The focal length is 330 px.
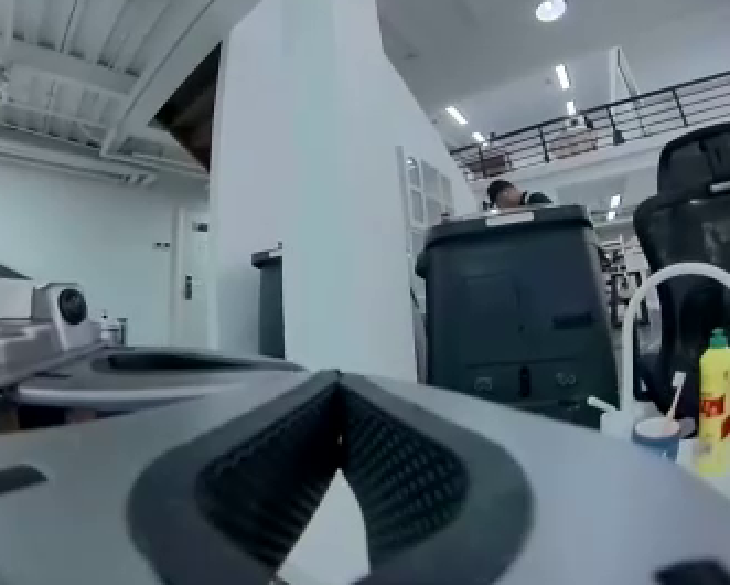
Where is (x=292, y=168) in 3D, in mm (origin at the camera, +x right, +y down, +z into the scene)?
(-179, -297, 761)

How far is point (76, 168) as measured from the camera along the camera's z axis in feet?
8.990

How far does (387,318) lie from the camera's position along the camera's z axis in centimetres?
77.0

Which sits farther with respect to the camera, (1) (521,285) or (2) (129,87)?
(2) (129,87)

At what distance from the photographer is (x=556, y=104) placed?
491.3cm

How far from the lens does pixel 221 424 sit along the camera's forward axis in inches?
3.08

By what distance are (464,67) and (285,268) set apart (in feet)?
19.290

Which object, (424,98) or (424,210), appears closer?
(424,210)

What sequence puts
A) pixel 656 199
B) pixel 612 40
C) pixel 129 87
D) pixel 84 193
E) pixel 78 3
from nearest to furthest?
pixel 656 199
pixel 78 3
pixel 129 87
pixel 84 193
pixel 612 40

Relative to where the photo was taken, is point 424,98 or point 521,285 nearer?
point 521,285

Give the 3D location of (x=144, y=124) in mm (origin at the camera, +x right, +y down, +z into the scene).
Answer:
(-1890, -1345, 2259)

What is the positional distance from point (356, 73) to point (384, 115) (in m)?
0.139

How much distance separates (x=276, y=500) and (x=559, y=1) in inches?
238.79

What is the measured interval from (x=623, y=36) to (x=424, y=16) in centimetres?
347.9

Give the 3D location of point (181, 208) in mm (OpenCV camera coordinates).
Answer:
(-2214, -941, 3615)

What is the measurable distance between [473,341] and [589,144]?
554.7 centimetres

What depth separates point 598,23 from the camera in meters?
3.648

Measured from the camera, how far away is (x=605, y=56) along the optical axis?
4054 millimetres

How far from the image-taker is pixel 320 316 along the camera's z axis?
0.732 m

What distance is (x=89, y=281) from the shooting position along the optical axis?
9.814 ft

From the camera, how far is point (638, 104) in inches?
156.89

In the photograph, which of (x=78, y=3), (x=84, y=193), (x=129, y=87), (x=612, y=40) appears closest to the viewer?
(x=78, y=3)

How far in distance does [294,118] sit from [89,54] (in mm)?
2273
